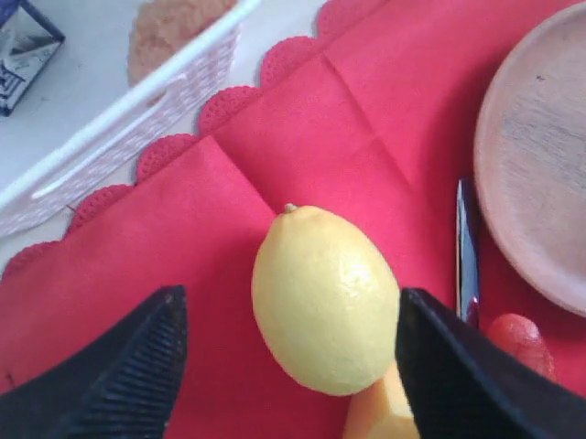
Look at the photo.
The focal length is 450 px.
1. Splitting the image down the middle, would the left piece hold less or more of the red sausage than the right piece?
less
2. Once the photo is flipped left to right, which side of the frame holds the red sausage, right or left?
left
